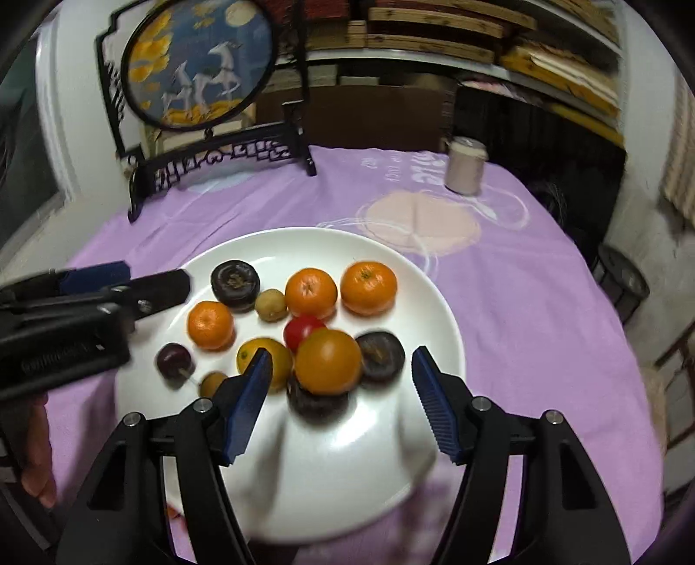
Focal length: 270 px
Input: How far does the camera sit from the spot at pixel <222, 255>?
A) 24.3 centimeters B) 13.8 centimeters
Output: A) 24.3 centimeters
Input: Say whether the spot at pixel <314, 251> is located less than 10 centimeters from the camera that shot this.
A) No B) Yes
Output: A) No
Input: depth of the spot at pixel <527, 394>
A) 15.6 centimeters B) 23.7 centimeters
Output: A) 15.6 centimeters
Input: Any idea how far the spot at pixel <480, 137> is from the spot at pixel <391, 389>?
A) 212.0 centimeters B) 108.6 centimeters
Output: B) 108.6 centimeters
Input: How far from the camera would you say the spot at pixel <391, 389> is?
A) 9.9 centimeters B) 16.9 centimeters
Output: B) 16.9 centimeters
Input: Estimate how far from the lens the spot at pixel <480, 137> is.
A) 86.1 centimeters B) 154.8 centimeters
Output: A) 86.1 centimeters
